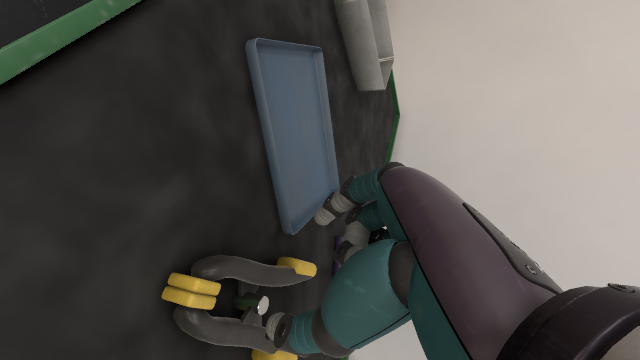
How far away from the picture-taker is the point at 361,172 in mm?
471

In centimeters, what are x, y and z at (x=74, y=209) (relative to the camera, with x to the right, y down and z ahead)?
(-10.8, 1.3, 12.1)

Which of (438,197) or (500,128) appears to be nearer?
(438,197)

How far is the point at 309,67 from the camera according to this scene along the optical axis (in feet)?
0.992

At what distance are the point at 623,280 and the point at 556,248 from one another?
72 millimetres

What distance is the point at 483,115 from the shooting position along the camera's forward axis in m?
0.622

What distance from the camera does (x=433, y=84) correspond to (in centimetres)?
75.9

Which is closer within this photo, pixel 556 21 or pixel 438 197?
pixel 438 197

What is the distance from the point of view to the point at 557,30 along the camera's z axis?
72.6 centimetres

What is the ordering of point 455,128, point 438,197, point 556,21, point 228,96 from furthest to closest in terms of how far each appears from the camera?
point 556,21
point 455,128
point 228,96
point 438,197

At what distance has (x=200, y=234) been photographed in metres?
0.180

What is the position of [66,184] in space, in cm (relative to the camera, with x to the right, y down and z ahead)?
(-10.9, 0.2, 11.8)

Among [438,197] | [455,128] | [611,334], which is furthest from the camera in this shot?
[455,128]

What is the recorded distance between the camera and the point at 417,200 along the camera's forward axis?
0.345ft

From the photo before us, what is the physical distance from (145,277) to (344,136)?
1.003 feet

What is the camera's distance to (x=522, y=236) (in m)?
0.430

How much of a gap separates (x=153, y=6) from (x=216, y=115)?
0.067 m

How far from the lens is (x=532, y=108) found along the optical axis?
1.925 ft

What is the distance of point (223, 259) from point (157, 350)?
0.059 meters

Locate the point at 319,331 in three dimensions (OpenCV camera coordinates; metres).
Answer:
(0.000, 0.062, 0.113)

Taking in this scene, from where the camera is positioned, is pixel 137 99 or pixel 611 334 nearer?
pixel 611 334

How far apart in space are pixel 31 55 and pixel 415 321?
0.161 meters

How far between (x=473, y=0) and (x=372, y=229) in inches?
46.86
